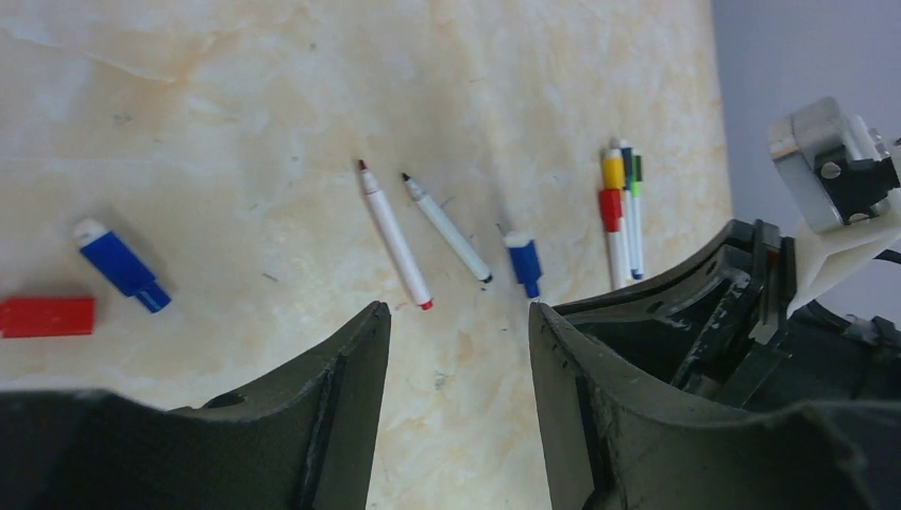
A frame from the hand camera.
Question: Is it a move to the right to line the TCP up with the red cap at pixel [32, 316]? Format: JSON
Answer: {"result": false}

